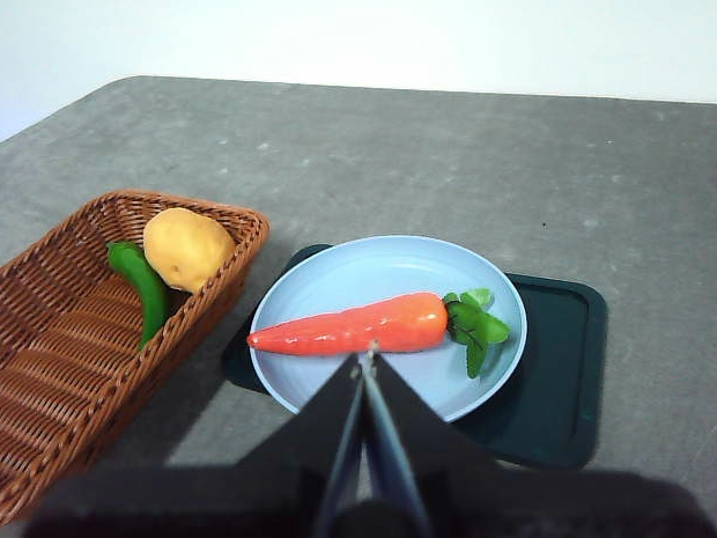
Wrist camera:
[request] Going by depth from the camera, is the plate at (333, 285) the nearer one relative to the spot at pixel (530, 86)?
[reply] yes
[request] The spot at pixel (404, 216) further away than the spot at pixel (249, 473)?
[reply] yes
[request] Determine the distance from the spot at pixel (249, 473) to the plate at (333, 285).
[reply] 37.9 centimetres
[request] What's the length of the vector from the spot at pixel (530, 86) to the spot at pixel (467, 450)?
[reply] 70.4 centimetres
